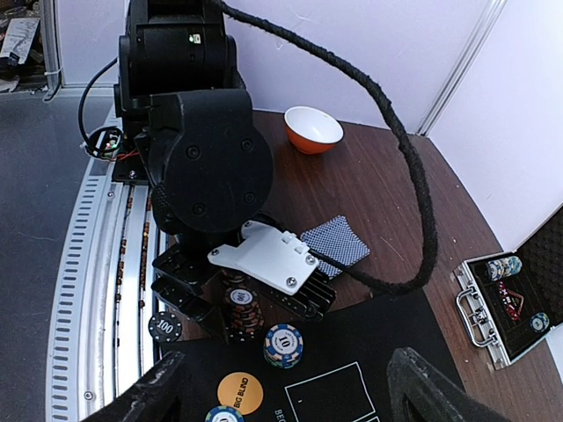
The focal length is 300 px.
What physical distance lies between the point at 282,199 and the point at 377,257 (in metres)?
0.178

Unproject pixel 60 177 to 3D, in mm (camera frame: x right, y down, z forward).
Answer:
(-354, -50, 376)

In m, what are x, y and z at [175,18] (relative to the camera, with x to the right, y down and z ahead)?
(-0.074, -0.127, 0.163)

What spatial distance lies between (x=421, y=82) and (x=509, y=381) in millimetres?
747

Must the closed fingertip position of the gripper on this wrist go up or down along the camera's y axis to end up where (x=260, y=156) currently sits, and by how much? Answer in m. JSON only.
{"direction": "up", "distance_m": 0.081}

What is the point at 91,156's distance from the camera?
0.419 meters

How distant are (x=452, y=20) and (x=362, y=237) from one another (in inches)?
24.48

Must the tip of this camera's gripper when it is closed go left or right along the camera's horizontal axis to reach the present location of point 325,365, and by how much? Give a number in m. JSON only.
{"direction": "right", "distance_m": 0.046}

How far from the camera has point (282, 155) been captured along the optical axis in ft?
1.810

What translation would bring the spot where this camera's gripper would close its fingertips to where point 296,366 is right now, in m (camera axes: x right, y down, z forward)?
(0.010, 0.125, 0.218)

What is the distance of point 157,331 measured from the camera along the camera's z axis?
29.3 centimetres

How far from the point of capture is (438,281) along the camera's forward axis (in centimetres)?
45.5

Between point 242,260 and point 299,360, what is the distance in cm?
18.4

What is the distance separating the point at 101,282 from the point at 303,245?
0.842ft

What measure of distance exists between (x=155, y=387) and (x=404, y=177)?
2.114 ft

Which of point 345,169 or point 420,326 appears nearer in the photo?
point 420,326

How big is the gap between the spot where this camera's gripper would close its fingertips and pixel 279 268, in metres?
0.113

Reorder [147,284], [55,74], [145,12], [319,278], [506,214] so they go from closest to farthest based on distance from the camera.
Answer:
[145,12] → [319,278] → [147,284] → [55,74] → [506,214]

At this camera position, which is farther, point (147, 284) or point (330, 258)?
point (330, 258)

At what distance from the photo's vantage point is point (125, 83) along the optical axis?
0.536 feet

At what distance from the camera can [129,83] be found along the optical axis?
164mm

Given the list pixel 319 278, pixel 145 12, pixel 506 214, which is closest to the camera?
pixel 145 12

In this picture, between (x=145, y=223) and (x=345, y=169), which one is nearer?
(x=145, y=223)

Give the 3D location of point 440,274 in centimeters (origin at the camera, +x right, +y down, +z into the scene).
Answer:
(27.0, 11.5, 46.8)

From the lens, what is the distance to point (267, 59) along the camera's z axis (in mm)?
611

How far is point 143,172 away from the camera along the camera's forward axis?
418 millimetres

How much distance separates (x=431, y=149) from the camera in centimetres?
76.8
